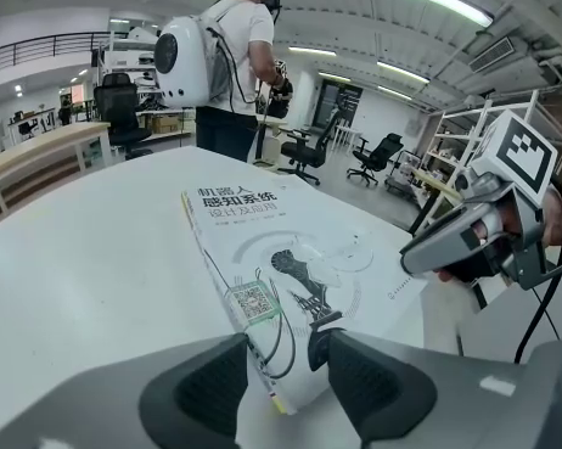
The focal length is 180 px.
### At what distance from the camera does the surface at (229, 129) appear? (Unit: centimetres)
approximately 96.1 cm

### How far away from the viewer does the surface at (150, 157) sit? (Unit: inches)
approximately 15.1 in

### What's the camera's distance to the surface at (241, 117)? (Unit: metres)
approximately 0.917 m

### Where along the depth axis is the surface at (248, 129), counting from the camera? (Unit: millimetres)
approximately 976 mm

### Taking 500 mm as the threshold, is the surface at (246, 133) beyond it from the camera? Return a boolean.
true

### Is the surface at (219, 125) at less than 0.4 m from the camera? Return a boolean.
false

